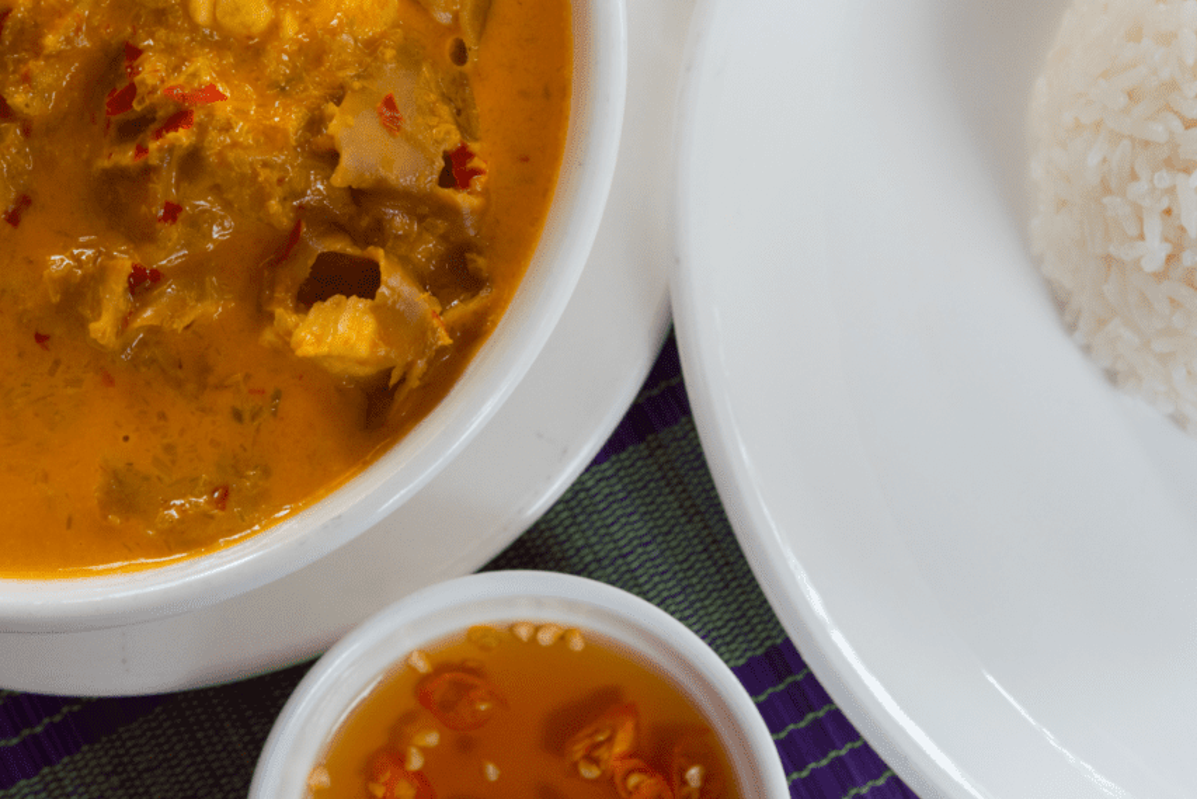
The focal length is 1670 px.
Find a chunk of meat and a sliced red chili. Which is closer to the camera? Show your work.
Chunk of meat: at (355, 315), depth ≈ 20.0 cm
Sliced red chili: at (458, 700), depth ≈ 24.9 cm
Compare the depths: 20.0 < 24.9
Answer: chunk of meat
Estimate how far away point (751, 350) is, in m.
0.244
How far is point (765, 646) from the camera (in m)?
0.264
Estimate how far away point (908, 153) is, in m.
0.253
